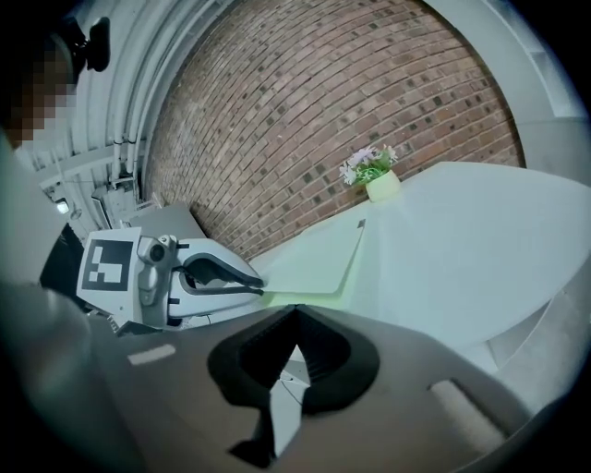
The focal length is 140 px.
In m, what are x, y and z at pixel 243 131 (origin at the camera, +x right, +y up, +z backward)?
(-0.284, 0.589, -0.649)

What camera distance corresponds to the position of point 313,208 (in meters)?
0.71

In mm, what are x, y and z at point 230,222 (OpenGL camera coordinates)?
(-478, 109, -993)

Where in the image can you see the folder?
(319, 263)

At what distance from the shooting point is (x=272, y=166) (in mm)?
688

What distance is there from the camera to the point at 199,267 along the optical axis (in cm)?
15.2

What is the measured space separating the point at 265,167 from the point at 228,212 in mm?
457

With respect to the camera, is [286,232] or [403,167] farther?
[286,232]

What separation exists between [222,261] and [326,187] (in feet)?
1.99

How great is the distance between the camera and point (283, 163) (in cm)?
65.9

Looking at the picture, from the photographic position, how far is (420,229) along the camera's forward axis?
0.20m

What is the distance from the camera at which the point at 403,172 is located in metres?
0.48

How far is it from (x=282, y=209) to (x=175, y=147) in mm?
1165

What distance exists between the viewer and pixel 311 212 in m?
0.72

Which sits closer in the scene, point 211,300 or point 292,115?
point 211,300

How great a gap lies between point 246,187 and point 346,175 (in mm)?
595

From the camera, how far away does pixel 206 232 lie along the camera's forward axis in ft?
3.86

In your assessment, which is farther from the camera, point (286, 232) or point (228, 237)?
point (228, 237)
